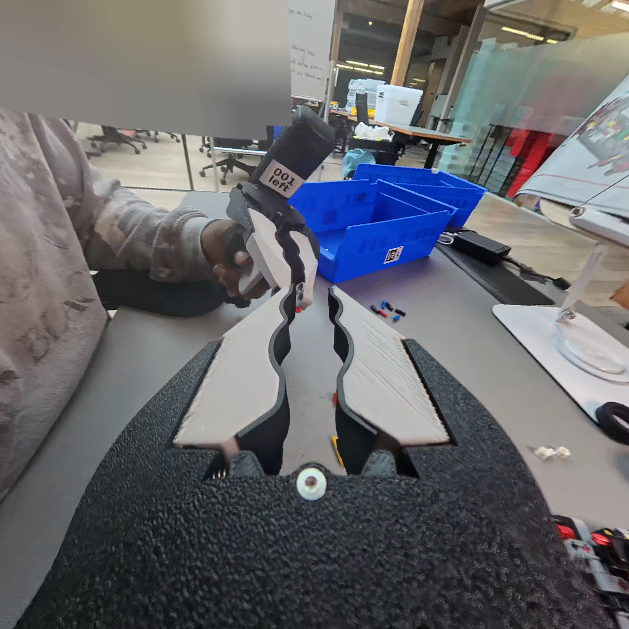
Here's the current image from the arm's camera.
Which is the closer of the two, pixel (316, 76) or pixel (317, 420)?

pixel (317, 420)

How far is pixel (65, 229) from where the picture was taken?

25.9 cm

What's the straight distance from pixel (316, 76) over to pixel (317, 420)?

262.2 cm

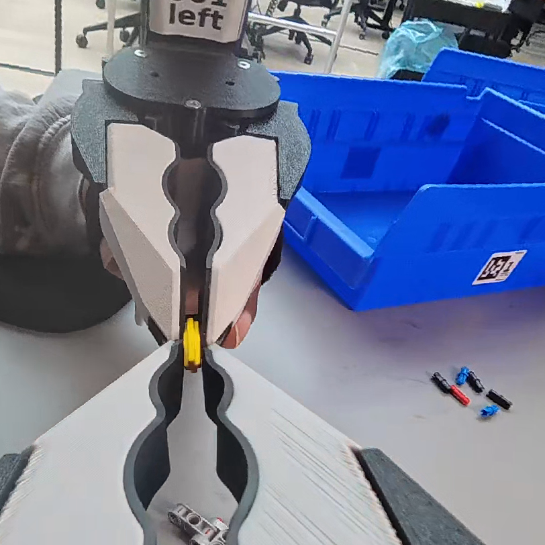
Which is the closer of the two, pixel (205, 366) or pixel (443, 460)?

pixel (205, 366)

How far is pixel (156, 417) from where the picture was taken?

9.8 cm

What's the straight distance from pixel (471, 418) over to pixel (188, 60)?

25.9 cm

